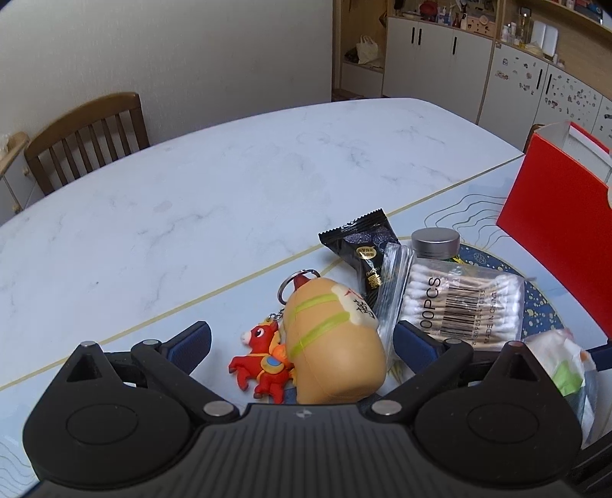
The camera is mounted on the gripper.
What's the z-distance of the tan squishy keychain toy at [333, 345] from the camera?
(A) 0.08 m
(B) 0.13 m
B
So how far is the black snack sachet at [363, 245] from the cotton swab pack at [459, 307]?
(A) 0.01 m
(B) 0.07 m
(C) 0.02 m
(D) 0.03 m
B
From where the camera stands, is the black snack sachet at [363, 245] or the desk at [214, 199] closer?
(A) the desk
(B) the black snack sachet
B
